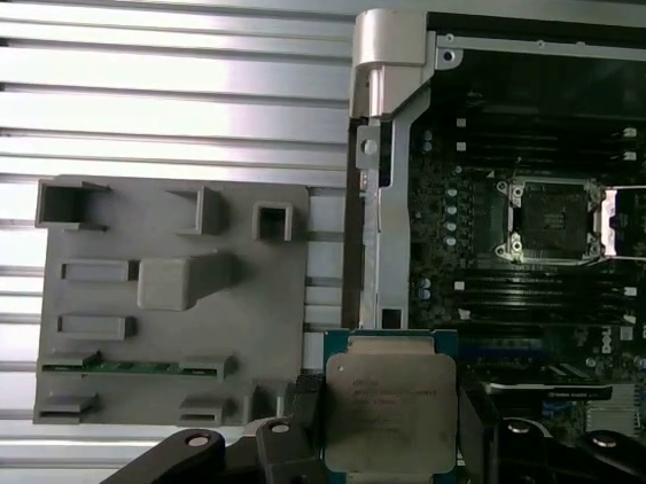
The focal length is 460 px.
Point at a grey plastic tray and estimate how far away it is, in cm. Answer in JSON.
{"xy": [170, 299], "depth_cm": 25.0}
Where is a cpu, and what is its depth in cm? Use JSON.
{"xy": [389, 414], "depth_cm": 14.7}
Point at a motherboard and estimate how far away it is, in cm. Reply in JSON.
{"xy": [457, 232], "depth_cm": 38.7}
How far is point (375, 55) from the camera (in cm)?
24.0
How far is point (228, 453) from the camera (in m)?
0.11
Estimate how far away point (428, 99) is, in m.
0.26
